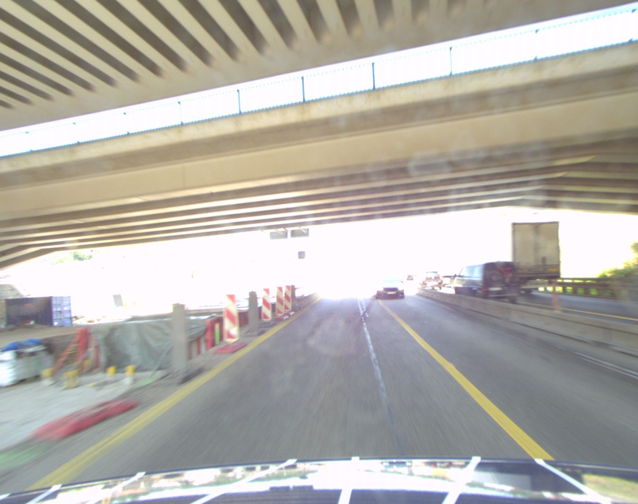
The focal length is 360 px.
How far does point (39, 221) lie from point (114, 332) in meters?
13.0

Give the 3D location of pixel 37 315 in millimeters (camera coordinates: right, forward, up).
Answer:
(-20437, 28469, -4797)

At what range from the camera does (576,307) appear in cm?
1286

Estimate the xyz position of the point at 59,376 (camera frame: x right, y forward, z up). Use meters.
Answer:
(-7.51, 11.15, -3.70)

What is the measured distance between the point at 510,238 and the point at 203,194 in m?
15.0

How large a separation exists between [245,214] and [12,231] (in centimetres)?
1277

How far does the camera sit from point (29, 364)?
10243 mm

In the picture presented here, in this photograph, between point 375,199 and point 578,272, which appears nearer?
point 375,199

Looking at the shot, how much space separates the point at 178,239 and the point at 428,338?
2054cm

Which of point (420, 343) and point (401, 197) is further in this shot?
point (401, 197)

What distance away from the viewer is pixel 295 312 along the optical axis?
53.1 feet

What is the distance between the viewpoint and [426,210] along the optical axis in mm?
18519

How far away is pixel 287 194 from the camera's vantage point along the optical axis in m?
15.2

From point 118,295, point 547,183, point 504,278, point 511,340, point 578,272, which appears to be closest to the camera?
point 511,340

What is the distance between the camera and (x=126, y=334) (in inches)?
421

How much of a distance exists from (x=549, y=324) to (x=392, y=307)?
30.4 ft

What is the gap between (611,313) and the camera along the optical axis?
1083 cm

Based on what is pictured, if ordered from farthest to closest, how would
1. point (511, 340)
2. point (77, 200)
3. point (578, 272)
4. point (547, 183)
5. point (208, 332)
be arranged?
point (578, 272) > point (77, 200) > point (547, 183) > point (208, 332) > point (511, 340)

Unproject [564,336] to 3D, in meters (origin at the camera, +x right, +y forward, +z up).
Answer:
(5.38, 7.13, -1.82)

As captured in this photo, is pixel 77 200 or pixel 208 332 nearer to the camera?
pixel 208 332

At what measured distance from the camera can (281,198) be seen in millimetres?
15710

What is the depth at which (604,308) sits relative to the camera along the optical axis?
1218 cm

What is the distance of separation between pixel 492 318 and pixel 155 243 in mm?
24060
